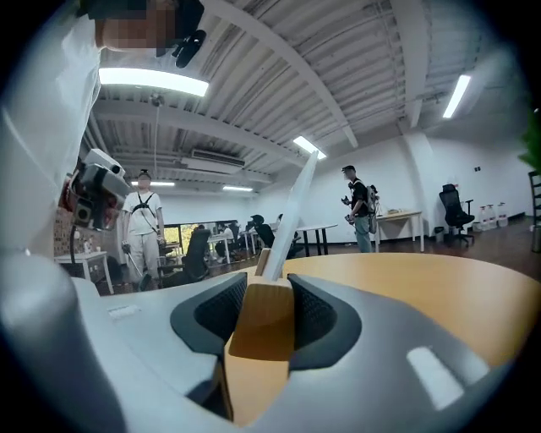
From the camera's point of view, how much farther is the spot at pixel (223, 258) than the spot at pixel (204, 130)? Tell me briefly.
Just about 165 centimetres.
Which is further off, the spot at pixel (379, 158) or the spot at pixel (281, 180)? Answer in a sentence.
I'd go with the spot at pixel (281, 180).
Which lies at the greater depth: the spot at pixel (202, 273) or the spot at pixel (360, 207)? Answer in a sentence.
That's the spot at pixel (360, 207).
